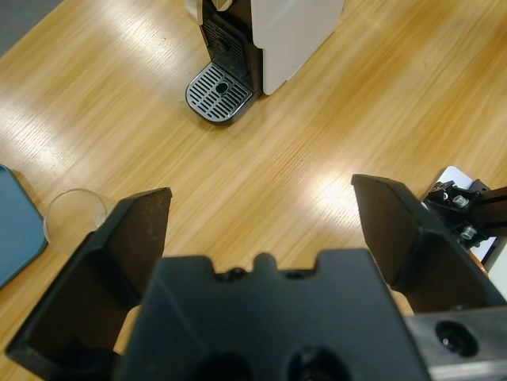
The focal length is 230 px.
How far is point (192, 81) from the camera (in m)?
0.345
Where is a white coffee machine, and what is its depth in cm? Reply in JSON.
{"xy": [259, 41], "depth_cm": 25.2}
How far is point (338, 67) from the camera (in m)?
0.377
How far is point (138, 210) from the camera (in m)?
0.092
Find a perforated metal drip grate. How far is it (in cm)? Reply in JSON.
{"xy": [215, 95], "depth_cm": 34.3}
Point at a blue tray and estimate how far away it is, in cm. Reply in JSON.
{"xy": [21, 234], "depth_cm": 33.4}
